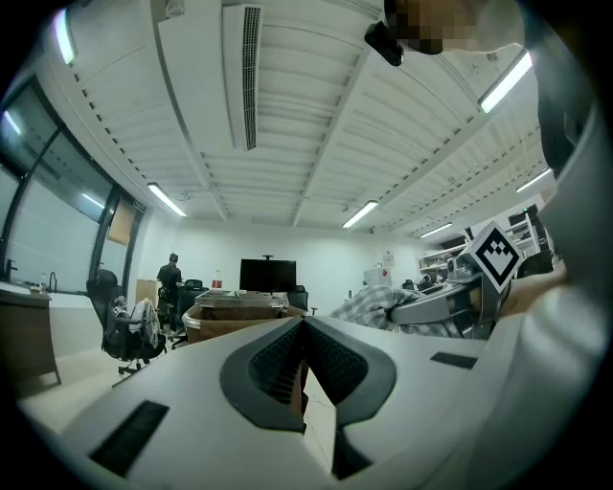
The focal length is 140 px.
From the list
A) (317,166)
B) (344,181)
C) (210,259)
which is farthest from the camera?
(210,259)

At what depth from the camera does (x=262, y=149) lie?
1774 millimetres

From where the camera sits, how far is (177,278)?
215.6 centimetres

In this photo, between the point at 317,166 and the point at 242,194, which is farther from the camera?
the point at 242,194

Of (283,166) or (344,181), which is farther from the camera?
(344,181)

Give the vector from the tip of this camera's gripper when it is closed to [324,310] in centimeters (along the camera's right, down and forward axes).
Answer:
(46.2, 162.5, 331.7)

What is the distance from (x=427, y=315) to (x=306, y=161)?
7.660ft

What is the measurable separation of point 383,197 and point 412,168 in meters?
0.921

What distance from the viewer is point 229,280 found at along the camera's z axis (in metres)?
3.082

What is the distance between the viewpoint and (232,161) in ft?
6.244

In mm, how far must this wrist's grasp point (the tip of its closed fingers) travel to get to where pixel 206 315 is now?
641

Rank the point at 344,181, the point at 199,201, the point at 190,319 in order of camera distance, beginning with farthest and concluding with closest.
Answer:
the point at 199,201 > the point at 344,181 > the point at 190,319

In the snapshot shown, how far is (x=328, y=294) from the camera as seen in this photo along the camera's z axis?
11.655ft

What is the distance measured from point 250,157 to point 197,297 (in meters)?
2.049

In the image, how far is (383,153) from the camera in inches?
70.73

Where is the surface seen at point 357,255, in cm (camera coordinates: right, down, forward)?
(151.9, 32.1, 405.6)

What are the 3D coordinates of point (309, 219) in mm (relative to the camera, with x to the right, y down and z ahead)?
(117, -665, 3874)

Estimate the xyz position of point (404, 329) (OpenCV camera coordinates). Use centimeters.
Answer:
(12.9, 11.2, 15.0)

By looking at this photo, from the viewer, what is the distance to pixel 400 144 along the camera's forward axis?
5.256 feet

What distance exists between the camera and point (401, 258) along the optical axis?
14.475 ft

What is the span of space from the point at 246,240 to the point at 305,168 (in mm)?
2245

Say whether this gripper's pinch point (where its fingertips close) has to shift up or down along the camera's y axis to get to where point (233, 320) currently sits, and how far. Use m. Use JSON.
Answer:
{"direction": "down", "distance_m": 0.287}

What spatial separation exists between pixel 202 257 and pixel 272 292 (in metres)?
1.891

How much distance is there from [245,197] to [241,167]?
0.898m

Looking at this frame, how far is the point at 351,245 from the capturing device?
4100mm

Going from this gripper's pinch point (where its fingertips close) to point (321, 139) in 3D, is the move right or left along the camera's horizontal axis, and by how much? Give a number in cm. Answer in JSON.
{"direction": "right", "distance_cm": 20.0}

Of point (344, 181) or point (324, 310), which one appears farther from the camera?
point (324, 310)
